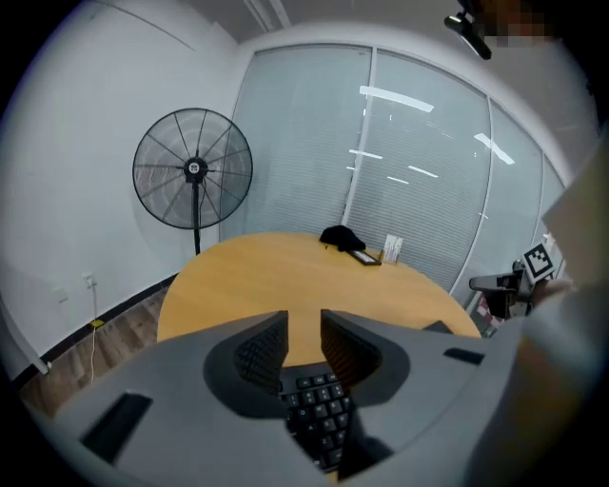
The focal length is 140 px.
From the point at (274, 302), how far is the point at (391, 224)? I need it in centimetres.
About 91.4 cm.
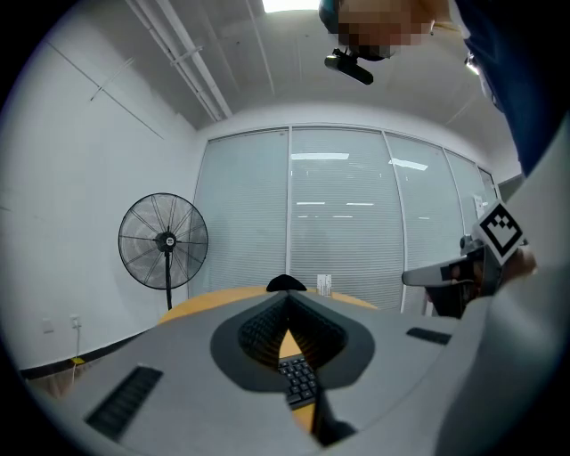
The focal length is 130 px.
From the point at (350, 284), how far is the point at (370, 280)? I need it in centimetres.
About 19.0 cm.
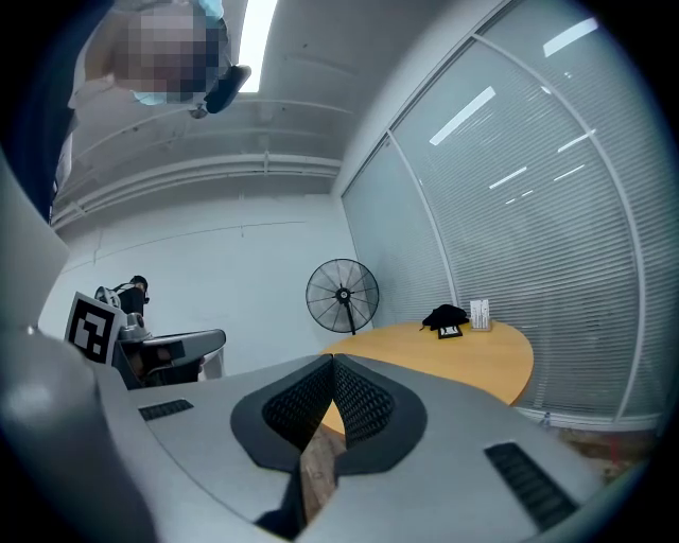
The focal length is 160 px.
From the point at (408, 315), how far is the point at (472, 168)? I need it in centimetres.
About 120.1 cm.
